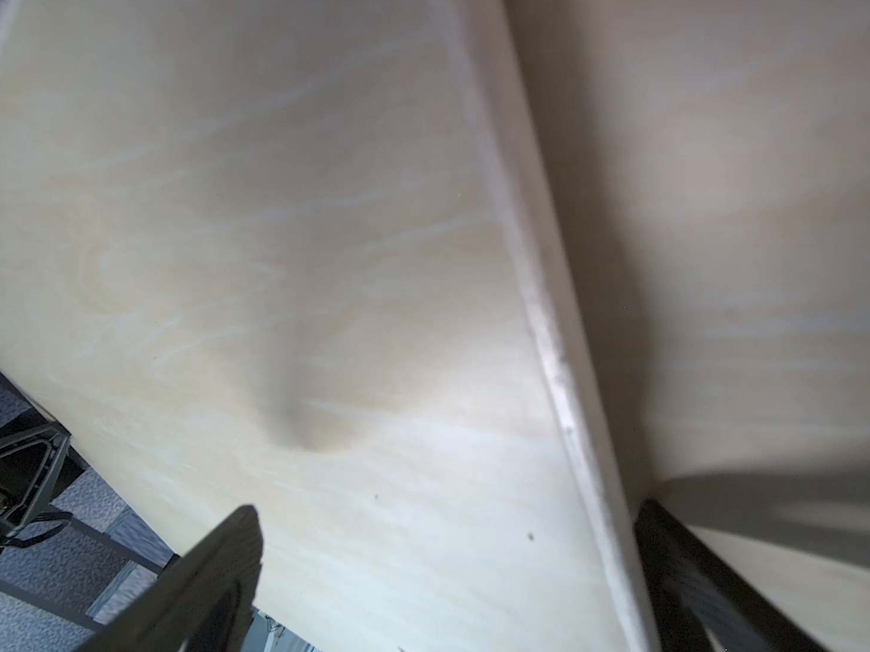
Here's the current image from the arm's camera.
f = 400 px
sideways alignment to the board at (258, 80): left by 1.1 inches
